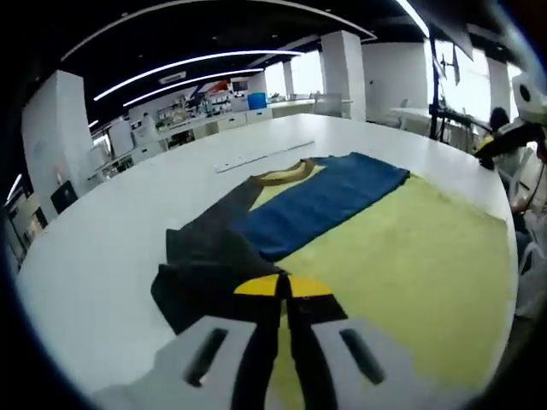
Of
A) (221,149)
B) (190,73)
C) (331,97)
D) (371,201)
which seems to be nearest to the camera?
(371,201)

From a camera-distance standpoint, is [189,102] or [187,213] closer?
[187,213]

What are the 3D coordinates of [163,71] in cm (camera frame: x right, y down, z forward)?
(-354.0, -391.8, 350.4)

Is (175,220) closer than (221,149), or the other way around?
(175,220)

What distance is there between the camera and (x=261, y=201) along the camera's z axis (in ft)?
0.858

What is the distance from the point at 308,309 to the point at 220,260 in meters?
0.115

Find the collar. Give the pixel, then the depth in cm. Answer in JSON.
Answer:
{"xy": [282, 173], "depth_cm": 32.4}

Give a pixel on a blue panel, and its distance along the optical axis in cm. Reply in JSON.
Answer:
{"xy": [321, 200], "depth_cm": 24.2}

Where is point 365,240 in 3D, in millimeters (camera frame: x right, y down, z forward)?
(90, 42, 176)

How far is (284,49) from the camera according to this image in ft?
14.504

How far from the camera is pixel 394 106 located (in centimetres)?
367.4

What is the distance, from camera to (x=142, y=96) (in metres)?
4.104

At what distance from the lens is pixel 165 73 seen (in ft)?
12.234

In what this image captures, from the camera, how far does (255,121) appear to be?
229.8 cm

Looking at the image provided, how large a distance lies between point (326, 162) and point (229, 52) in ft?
18.205

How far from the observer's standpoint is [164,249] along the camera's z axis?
0.652 feet

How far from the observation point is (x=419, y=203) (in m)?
0.210

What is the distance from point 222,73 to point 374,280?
7.525 m

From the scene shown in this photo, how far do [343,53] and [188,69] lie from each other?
4.820 m

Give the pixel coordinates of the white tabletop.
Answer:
(102,248)

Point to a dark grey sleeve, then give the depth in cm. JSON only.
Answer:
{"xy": [210, 256], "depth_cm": 16.6}
